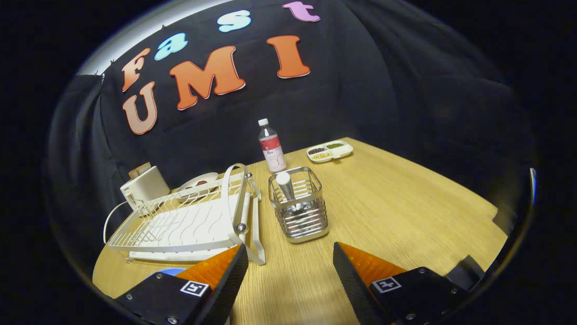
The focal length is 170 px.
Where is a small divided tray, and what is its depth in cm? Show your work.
Pixel: (330, 151)
Edge pixels: (307, 157), (352, 146)
Apparent size = √((352 - 307)² + (157 - 146)²) = 46 px
True size ≈ 15.9 cm
Distance from the camera = focal length × true size / apparent size = 170 × 15.9 / 46 = 58.8 cm
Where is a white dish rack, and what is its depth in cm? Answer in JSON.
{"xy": [184, 223], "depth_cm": 36.9}
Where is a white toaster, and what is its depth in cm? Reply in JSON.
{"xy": [144, 186], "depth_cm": 46.2}
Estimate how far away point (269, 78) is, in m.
0.63
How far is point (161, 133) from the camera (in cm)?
67.4
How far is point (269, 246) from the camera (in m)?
0.24
